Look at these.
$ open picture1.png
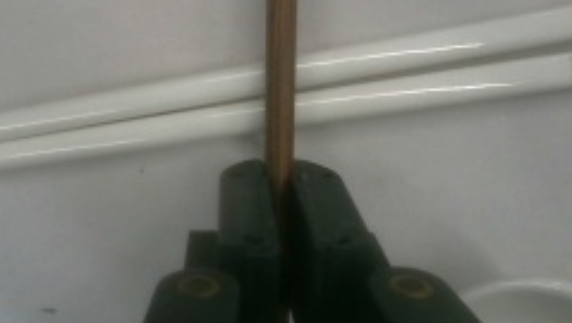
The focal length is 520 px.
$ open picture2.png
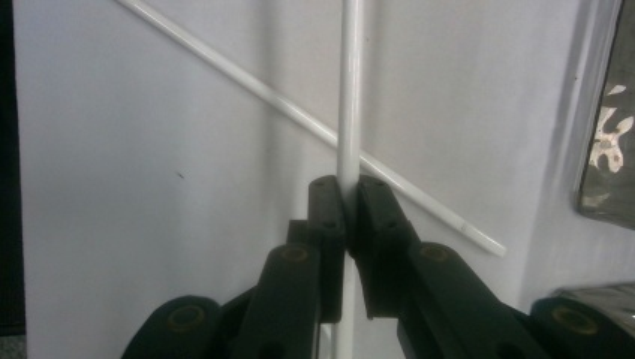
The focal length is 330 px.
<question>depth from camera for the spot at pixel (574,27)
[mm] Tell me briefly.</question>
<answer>Estimated at 166mm.</answer>
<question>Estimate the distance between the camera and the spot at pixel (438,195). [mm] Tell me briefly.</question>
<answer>It's 165mm away.</answer>
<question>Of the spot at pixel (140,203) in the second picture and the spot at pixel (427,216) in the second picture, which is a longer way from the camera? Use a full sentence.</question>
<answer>The spot at pixel (427,216) in the second picture is further away.</answer>
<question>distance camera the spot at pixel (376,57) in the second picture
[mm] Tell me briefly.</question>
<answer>About 145mm.</answer>
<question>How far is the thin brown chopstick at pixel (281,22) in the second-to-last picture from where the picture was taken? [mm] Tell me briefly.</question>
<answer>Maybe 107mm.</answer>
